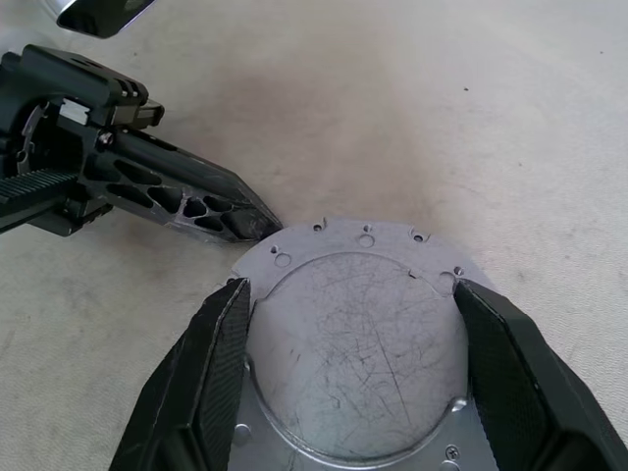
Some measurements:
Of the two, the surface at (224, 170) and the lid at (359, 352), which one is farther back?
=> surface at (224, 170)
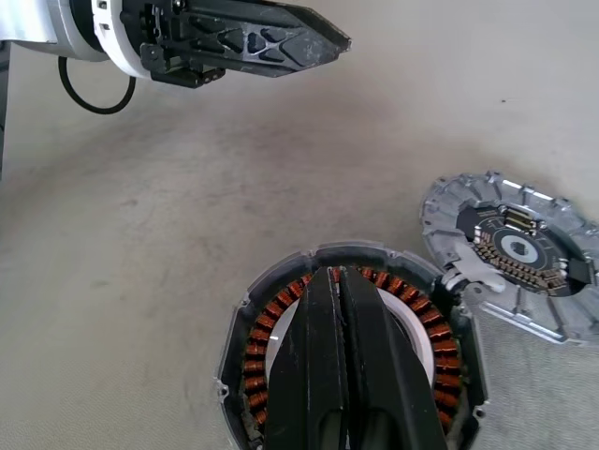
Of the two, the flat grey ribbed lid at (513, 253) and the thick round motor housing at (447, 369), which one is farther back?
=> flat grey ribbed lid
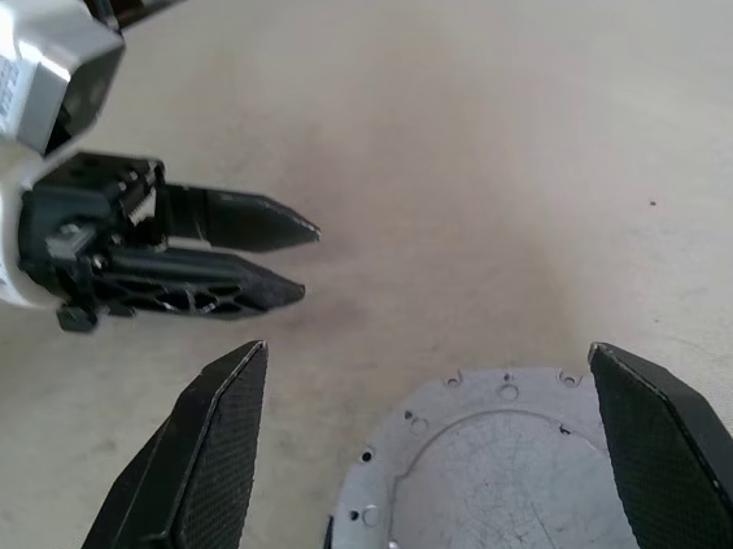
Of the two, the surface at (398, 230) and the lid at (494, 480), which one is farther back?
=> surface at (398, 230)
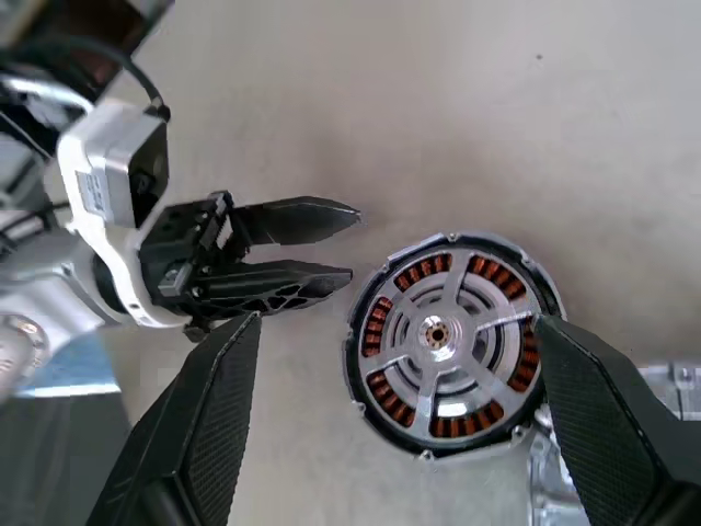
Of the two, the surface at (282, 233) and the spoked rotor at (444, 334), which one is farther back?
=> surface at (282, 233)
